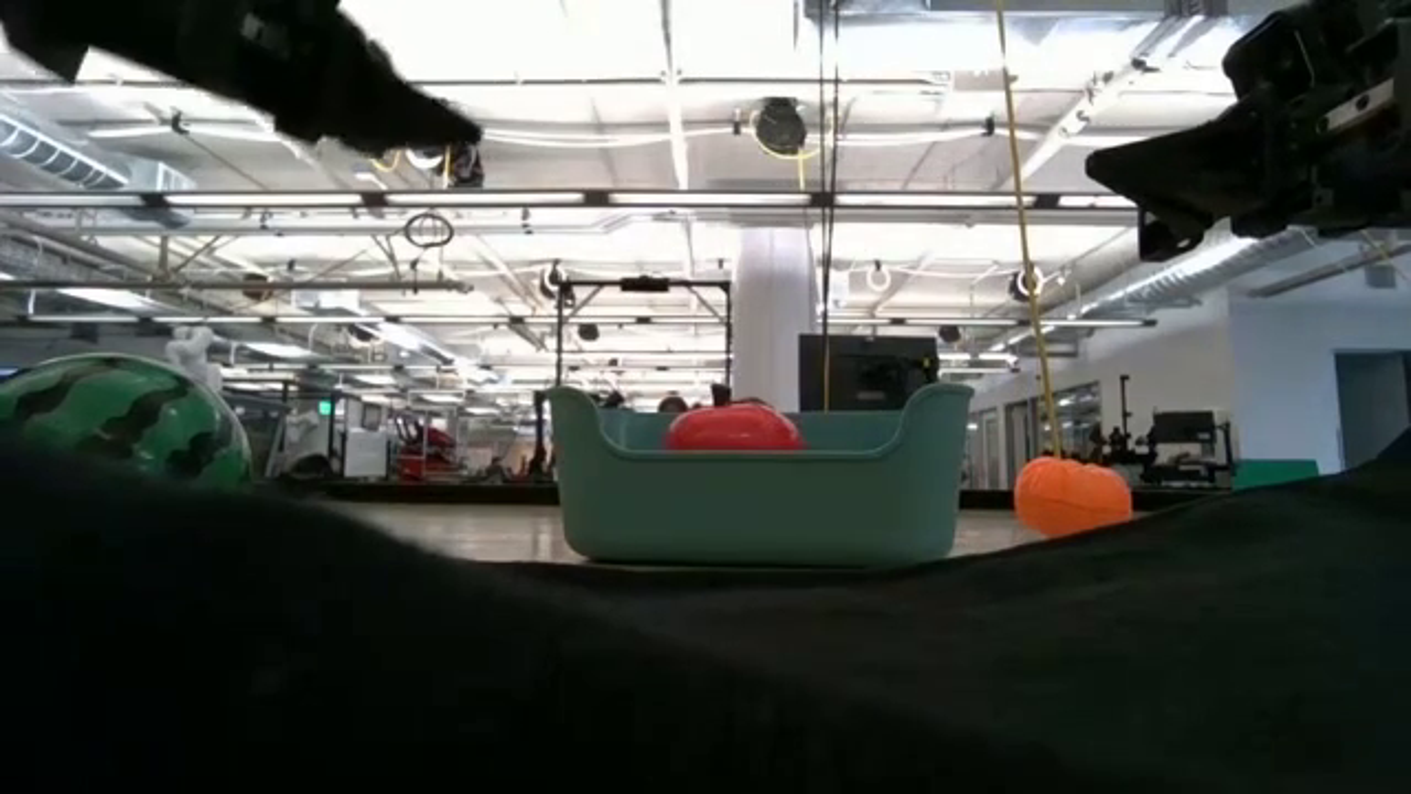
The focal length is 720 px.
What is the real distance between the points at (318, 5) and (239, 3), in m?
0.114
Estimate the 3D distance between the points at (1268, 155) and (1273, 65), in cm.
7.5
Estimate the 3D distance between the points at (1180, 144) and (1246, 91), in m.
0.080
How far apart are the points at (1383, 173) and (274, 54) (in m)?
0.479
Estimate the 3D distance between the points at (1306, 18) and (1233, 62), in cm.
4.5
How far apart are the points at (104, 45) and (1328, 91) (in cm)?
59.8
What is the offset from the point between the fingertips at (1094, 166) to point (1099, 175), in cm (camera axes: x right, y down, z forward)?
0.0, 0.6, -0.5
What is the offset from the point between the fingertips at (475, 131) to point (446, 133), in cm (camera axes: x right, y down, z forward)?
-1.2, 0.4, -0.8
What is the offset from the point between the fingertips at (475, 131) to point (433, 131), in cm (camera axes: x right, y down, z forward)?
-1.8, 0.4, -1.0
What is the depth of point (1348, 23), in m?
0.339
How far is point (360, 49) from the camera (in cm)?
35.0
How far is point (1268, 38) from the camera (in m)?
0.375
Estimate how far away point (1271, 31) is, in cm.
37.2
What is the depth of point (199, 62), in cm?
28.2
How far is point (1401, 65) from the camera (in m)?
0.285
